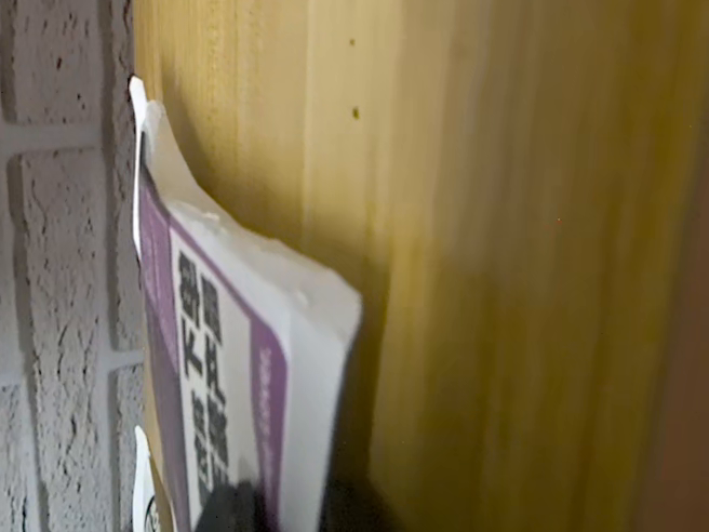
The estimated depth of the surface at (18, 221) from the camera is three hundred fifty-six millimetres.
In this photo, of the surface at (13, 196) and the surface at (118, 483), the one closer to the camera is the surface at (13, 196).
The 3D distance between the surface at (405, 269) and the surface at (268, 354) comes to twenty millimetres.
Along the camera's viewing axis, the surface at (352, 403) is ninety-one millimetres out.
